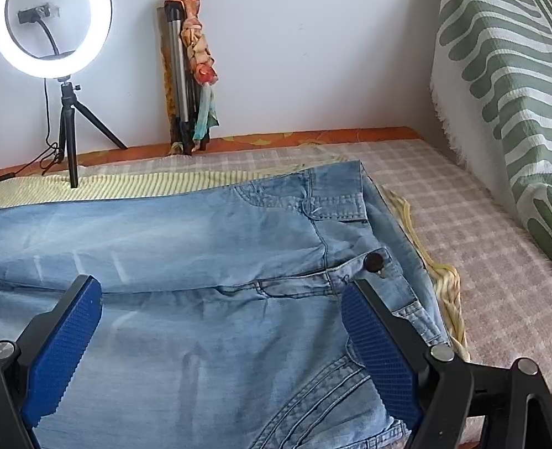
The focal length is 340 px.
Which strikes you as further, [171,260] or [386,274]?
[171,260]

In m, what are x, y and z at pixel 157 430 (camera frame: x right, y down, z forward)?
(-0.092, 0.180, 0.241)

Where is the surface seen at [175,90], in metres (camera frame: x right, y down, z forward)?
(-0.190, -0.258, 0.601)

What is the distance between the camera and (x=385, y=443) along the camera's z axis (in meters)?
0.223

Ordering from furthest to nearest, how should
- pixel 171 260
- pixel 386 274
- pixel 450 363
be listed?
pixel 171 260 → pixel 386 274 → pixel 450 363

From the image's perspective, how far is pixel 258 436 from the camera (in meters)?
0.238

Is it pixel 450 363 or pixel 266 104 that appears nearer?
pixel 450 363

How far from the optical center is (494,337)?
0.302 metres

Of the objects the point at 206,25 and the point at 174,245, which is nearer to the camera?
the point at 174,245

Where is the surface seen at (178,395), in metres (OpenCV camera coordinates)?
(-0.081, 0.157, 0.272)

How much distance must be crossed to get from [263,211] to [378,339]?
361mm

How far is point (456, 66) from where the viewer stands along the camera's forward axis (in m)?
0.576

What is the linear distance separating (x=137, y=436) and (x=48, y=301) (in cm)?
20.8

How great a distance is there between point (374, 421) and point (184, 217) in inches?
14.10

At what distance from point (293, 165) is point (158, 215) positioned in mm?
265

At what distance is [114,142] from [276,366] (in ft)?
1.956

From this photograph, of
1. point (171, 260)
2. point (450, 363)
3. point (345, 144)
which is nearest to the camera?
point (450, 363)

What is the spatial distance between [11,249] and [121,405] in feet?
0.989

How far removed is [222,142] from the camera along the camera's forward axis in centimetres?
70.1

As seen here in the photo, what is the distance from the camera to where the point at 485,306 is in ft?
1.110

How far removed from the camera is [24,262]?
1.175ft

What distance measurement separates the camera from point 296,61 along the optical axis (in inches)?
25.67

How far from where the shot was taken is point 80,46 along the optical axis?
0.463 m
